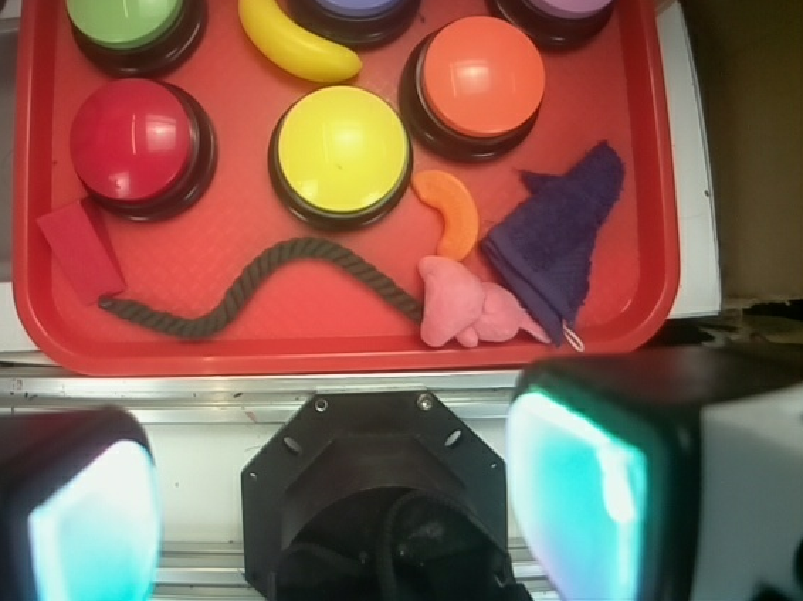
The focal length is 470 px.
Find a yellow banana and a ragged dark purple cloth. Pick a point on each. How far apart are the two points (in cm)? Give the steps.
Yellow banana: at (294, 34), depth ≈ 27.9 cm
Ragged dark purple cloth: at (556, 240), depth ≈ 27.3 cm
Gap across the image ≈ 20.0 cm
Depth gap = 27.9 - 27.3 = 0.6 cm
Straight-line distance = √(gap across the image² + depth gap²) = √(20.0² + 0.6²) = 20.0 cm
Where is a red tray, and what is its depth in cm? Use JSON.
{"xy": [331, 332], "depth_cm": 29.1}
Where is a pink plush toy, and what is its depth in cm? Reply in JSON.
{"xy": [464, 308], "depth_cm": 25.9}
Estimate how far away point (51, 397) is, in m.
0.29
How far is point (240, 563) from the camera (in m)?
0.28
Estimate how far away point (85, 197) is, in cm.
28.2
